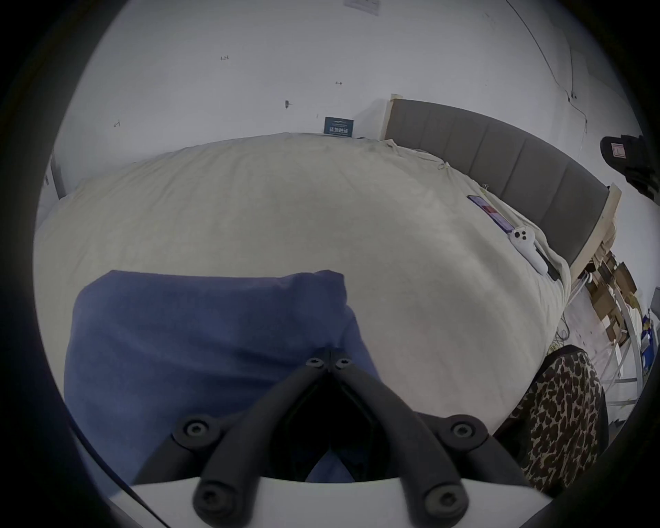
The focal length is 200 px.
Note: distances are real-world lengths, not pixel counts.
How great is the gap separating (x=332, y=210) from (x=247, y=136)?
2.945ft

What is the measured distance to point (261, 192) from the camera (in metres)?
0.297

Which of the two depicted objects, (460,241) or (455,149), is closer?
(460,241)

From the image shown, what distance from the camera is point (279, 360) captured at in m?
0.117

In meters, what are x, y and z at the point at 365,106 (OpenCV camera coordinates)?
(0.208, -0.934, 0.891)

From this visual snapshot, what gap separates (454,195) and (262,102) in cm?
96.5

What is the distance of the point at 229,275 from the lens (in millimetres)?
172

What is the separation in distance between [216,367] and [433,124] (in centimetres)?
101.9

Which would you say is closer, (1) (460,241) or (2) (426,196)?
(1) (460,241)

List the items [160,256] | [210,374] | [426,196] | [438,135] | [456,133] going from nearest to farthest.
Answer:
1. [210,374]
2. [160,256]
3. [426,196]
4. [456,133]
5. [438,135]

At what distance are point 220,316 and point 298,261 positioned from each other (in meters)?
0.099

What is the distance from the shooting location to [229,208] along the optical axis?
0.251 meters

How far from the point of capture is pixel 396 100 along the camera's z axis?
2.597ft

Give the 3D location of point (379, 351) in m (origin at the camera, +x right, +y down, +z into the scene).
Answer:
(0.039, 0.069, 0.142)

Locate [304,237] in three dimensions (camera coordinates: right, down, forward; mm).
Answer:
(-31, -32, 228)

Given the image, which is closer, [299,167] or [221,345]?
[221,345]

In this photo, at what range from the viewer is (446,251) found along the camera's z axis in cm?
25.5

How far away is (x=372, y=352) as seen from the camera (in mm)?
141

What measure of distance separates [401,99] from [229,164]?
0.977 meters

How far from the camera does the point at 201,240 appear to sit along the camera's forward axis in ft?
0.651

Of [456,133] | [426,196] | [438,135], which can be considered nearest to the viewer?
[426,196]

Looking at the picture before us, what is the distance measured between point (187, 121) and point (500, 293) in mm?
1288

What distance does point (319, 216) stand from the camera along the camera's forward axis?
266 mm
